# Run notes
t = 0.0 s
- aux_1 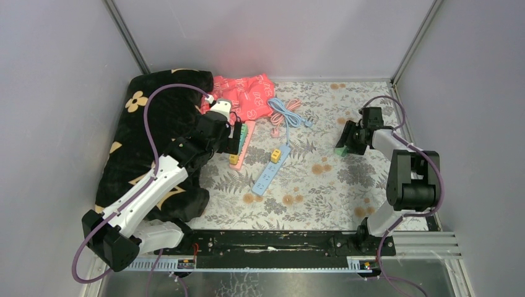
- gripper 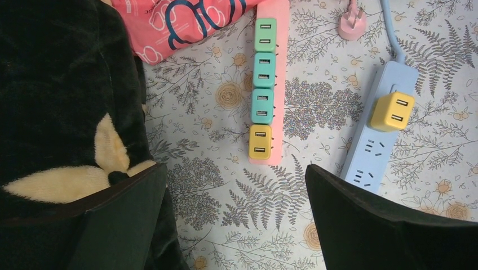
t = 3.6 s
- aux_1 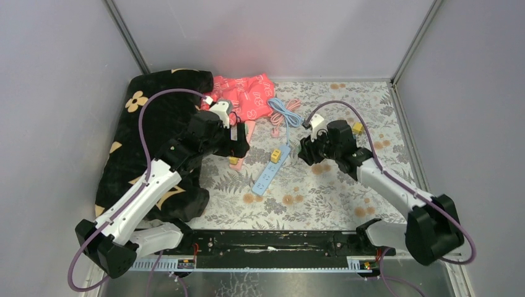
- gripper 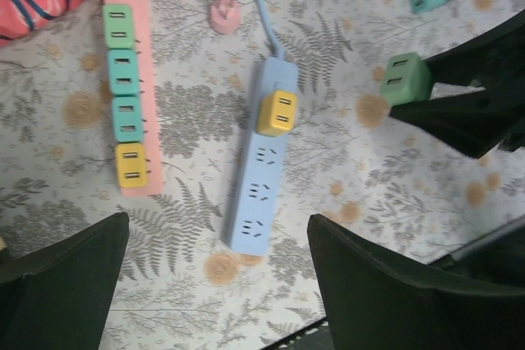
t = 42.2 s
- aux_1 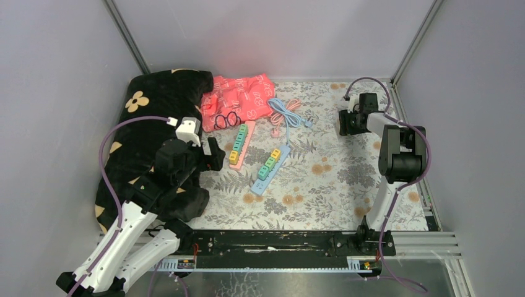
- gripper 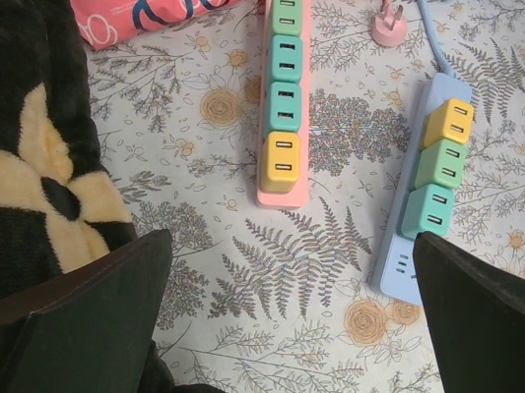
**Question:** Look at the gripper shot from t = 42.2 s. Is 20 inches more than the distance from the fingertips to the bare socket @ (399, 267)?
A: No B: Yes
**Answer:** B: Yes

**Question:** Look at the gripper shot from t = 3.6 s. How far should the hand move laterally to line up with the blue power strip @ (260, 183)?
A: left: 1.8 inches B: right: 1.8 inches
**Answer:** B: right: 1.8 inches

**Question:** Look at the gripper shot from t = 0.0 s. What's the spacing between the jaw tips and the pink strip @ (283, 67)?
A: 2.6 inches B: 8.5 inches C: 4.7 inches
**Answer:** B: 8.5 inches

